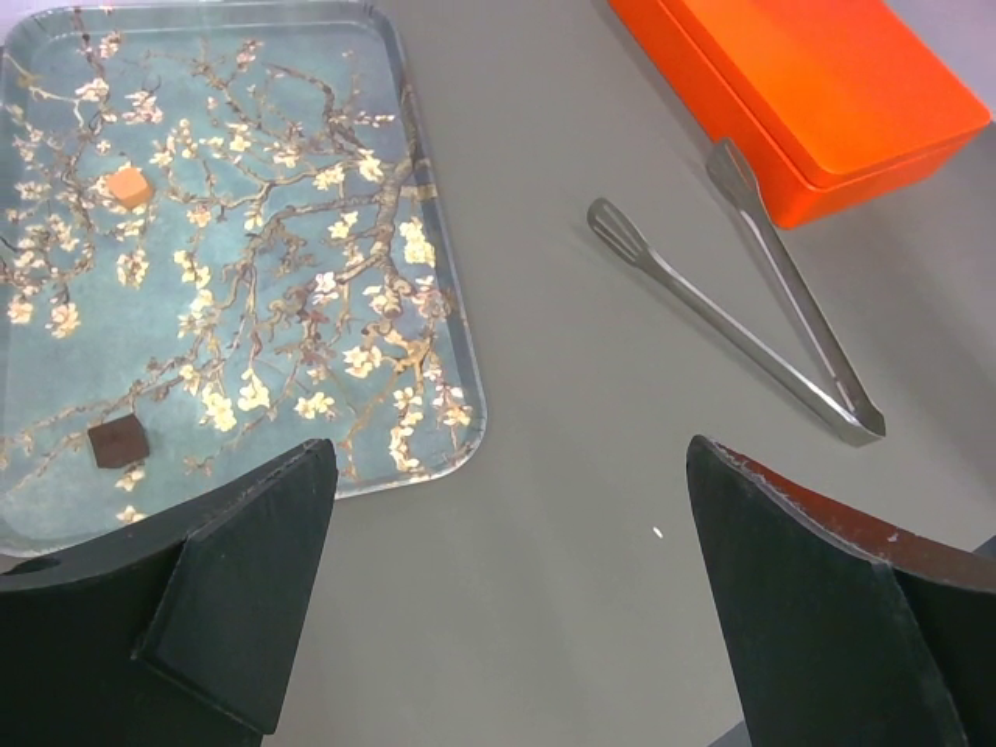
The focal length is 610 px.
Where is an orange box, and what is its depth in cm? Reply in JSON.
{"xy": [842, 109], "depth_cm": 49.2}
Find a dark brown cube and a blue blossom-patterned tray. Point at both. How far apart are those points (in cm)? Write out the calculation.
Dark brown cube: pixel (119, 444), depth ≈ 36.0 cm
Blue blossom-patterned tray: pixel (271, 307), depth ≈ 42.4 cm
Gap in the image plane ≈ 11.1 cm
Depth gap = 42.4 - 36.0 = 6.4 cm
Straight-line distance = √(gap in the image plane² + depth gap²) = √(11.1² + 6.4²) = 12.8 cm
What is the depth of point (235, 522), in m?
0.097
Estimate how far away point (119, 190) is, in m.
0.439
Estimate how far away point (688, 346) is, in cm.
46.2
